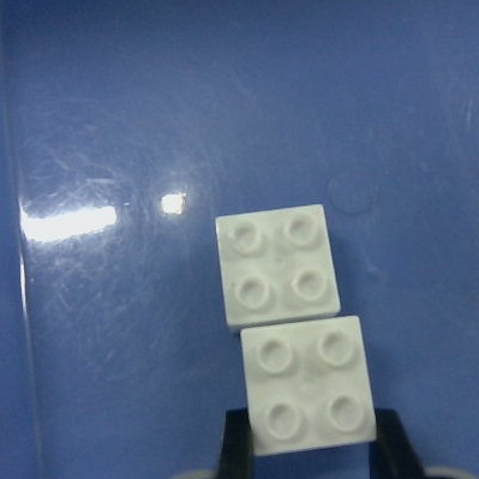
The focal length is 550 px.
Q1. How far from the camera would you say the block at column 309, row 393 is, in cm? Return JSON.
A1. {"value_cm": 14.3}

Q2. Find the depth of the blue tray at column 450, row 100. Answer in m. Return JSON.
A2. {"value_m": 0.193}

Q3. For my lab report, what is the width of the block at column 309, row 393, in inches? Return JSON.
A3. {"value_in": 1.2}

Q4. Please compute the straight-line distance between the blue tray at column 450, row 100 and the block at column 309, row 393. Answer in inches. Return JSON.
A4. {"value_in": 4.5}

